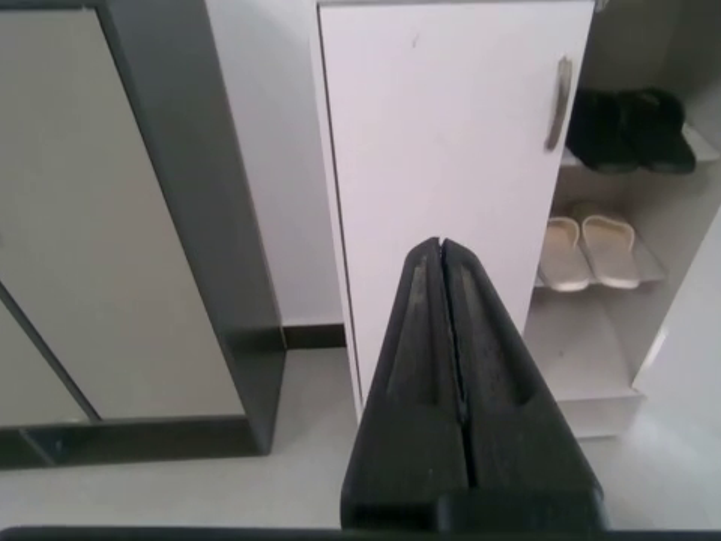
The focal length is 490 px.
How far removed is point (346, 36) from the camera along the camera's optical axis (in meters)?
0.427

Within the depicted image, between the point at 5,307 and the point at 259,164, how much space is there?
0.388 metres

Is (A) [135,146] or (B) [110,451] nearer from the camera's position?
(A) [135,146]

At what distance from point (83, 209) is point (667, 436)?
978mm

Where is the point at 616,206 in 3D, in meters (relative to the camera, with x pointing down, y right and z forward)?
(-0.109, 0.436, 0.797)

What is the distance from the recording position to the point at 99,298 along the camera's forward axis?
0.628 m

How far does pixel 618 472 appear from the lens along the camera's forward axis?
80.3cm

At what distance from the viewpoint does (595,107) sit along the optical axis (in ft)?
2.004

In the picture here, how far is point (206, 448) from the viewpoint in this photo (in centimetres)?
86.0

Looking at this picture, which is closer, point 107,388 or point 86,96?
point 86,96

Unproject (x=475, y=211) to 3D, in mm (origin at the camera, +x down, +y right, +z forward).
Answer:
(-65, 128, 535)

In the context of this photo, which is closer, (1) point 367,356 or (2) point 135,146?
(2) point 135,146

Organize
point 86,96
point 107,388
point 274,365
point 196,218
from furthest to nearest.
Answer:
point 274,365
point 107,388
point 196,218
point 86,96

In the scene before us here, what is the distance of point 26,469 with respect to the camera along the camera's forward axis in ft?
2.924

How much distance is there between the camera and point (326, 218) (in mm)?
860

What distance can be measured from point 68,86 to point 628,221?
0.780 m

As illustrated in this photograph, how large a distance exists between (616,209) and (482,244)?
1.239 feet

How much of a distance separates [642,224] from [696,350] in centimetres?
21.2

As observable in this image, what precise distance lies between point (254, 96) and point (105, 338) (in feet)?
1.298

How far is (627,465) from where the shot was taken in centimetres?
81.2

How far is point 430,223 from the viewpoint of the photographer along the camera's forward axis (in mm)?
546

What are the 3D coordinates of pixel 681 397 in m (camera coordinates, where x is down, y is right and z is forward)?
(0.194, 0.490, 0.701)

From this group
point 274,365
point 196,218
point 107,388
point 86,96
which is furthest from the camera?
point 274,365
